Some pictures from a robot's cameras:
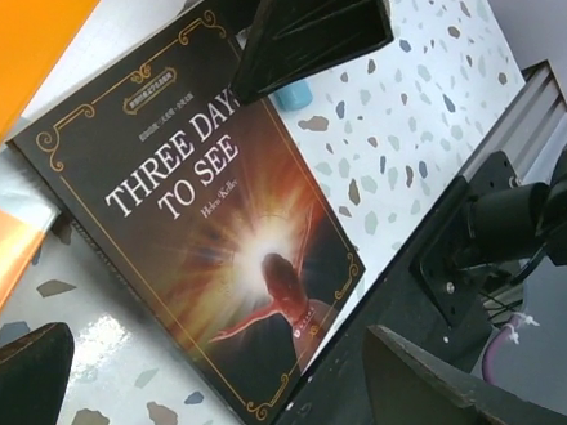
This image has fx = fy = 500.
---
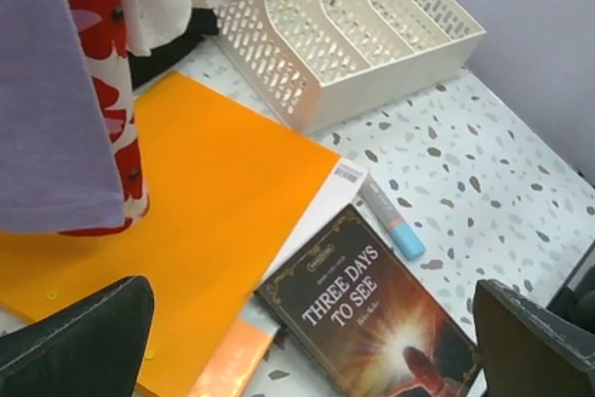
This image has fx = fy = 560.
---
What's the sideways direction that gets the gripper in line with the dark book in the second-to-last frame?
Left.
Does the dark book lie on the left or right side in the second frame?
Right.
